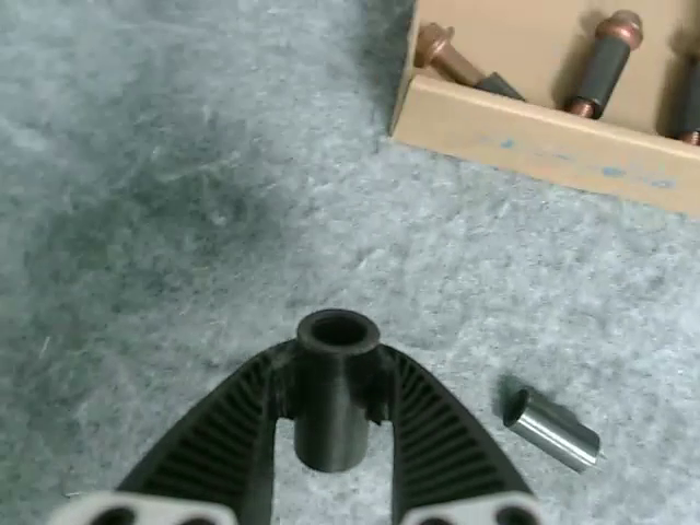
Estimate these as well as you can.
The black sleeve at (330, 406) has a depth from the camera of 10.7 centimeters.
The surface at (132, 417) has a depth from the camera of 19.2 centimeters.
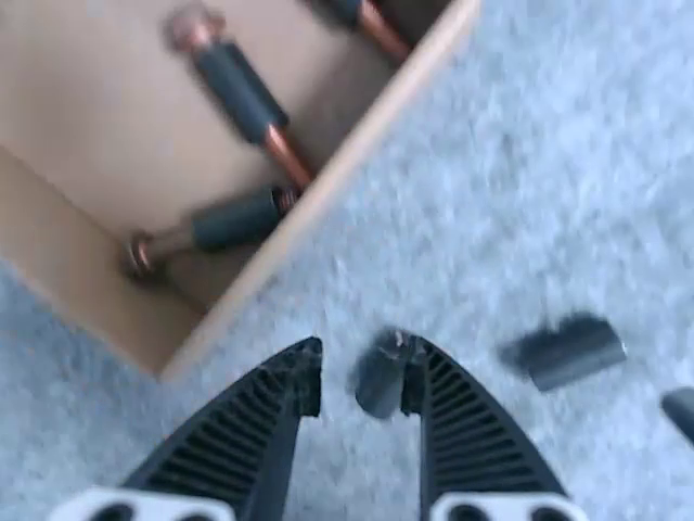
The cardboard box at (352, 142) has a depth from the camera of 13.8 centimeters.
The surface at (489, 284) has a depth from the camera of 19.3 centimeters.
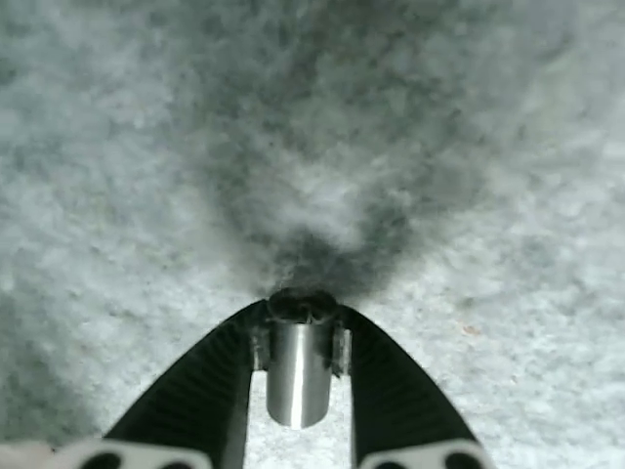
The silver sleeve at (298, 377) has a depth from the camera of 11.3 centimeters.
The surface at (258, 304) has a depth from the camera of 12.1 centimeters.
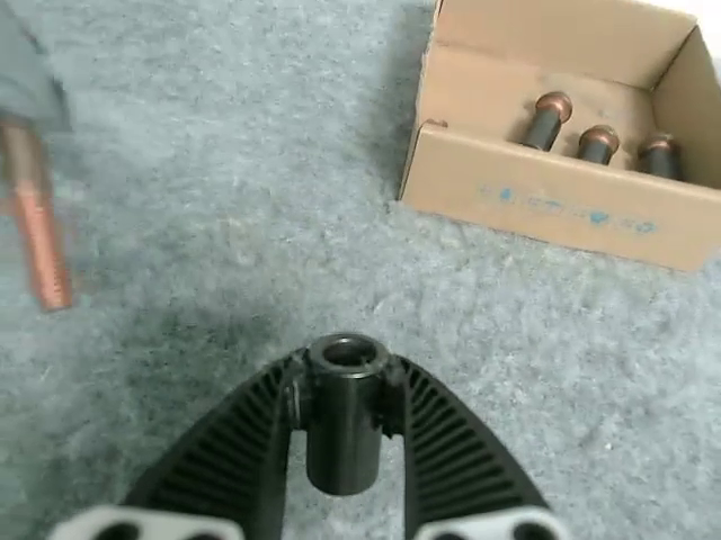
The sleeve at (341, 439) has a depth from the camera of 11.5 centimeters.
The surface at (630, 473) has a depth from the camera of 19.7 centimeters.
